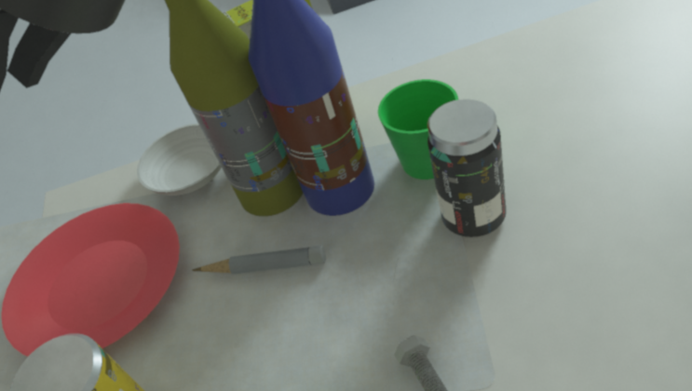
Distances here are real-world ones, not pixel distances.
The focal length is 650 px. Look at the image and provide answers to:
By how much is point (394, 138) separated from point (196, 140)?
0.28 metres

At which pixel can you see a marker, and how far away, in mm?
(268, 261), 629 mm

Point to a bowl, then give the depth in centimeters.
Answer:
(178, 162), 78.1 centimeters

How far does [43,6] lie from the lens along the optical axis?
0.31m

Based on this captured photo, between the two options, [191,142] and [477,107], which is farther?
[191,142]

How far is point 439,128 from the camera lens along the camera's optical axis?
54.0cm

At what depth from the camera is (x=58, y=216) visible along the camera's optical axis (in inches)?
30.40

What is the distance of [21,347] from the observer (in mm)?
624

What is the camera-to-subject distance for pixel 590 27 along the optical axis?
780 millimetres

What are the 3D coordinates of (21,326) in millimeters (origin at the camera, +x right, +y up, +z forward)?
(-329, -133, 648)

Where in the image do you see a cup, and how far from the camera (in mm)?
[413, 115], 686 mm

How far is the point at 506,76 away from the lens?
0.76 metres

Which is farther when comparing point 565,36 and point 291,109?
point 565,36

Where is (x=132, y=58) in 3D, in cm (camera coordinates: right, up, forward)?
(-78.6, 50.6, 237.6)

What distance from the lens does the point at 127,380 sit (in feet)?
1.69

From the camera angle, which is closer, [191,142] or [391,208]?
[391,208]

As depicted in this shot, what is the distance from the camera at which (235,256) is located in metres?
0.64

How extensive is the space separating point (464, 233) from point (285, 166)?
0.19 meters

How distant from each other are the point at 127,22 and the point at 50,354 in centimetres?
232.2

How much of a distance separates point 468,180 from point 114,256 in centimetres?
39.5

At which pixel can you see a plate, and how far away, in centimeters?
(91,277), 68.5 centimeters
